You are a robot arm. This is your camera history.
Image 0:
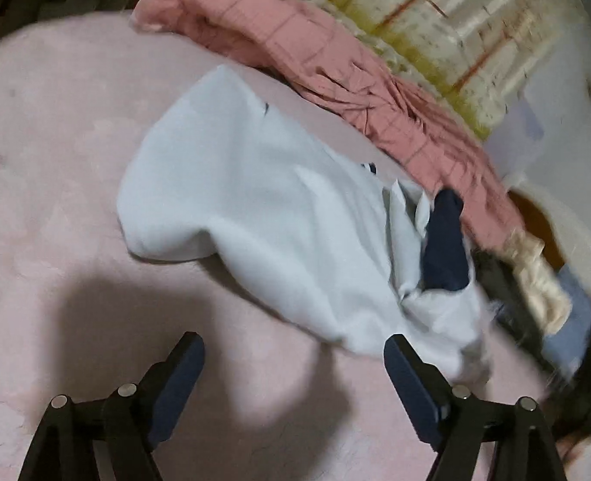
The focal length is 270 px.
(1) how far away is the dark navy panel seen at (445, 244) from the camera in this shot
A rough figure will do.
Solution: The camera is 27 centimeters from the dark navy panel seen at (445, 244).
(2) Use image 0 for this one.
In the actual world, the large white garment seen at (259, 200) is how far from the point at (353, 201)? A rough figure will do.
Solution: Estimated: 11 centimeters.
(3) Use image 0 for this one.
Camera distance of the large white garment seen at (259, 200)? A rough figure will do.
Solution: I'd estimate 14 centimeters.
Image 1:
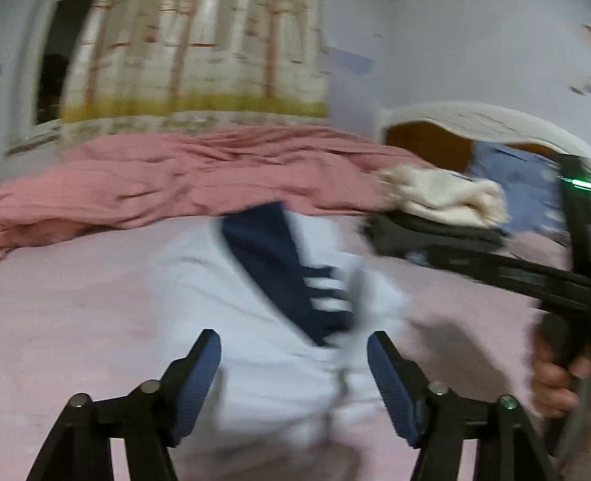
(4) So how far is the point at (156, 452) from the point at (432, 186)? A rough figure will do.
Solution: My estimate is 56 centimeters.
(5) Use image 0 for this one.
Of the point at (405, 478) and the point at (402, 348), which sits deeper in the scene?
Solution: The point at (405, 478) is the farther one.
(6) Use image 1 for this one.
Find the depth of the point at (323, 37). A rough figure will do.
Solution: Around 119 centimeters.
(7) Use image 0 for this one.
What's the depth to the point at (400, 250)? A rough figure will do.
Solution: Approximately 25 centimeters.
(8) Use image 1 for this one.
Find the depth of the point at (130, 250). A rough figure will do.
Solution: Roughly 46 centimeters.
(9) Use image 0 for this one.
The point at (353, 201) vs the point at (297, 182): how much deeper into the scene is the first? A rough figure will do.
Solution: Depth difference is 5 centimeters.
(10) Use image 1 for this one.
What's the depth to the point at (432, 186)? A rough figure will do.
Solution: The point at (432, 186) sits about 48 centimeters away.
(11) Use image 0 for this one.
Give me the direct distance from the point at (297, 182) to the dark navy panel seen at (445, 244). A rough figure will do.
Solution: It's about 20 centimeters.
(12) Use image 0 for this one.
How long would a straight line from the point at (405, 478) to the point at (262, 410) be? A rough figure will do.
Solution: Around 12 centimeters.
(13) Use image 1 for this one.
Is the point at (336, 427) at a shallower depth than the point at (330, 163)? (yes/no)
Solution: yes
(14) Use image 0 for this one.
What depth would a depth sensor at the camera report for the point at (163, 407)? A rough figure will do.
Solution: Close to 6 centimeters.
